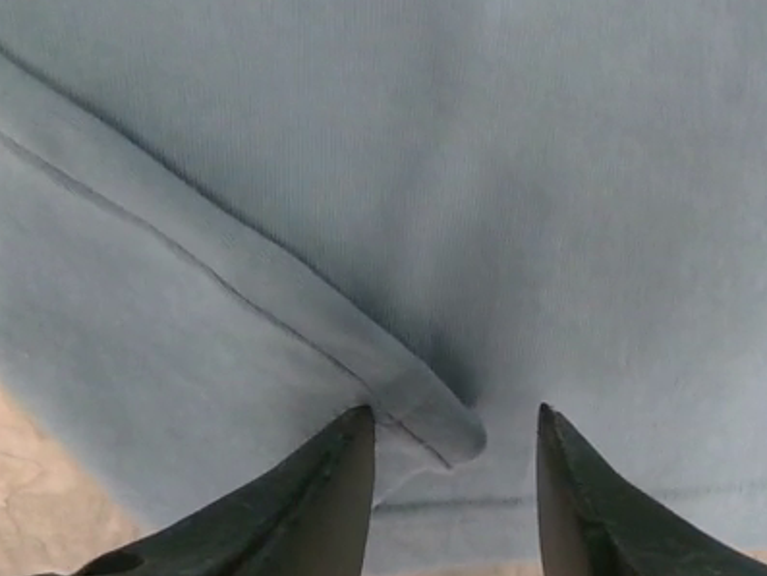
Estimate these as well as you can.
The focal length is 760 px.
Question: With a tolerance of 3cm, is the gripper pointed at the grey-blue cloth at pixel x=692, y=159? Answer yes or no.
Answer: No

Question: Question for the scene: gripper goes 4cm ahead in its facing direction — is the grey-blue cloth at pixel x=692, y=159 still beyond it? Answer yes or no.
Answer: No

